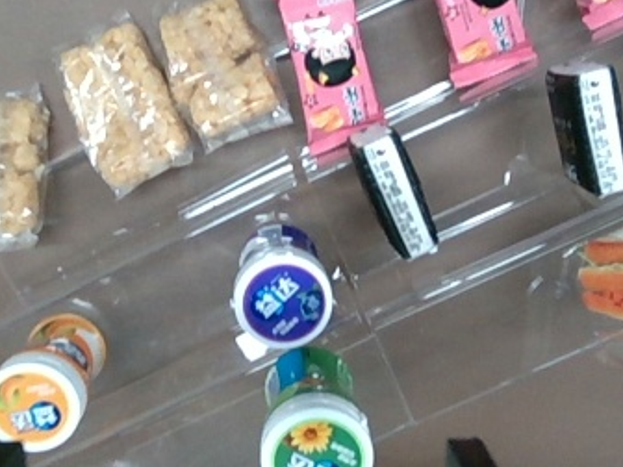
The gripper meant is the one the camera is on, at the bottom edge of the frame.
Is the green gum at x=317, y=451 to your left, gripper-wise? No
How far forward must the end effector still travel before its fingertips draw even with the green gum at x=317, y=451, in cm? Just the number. 17.8
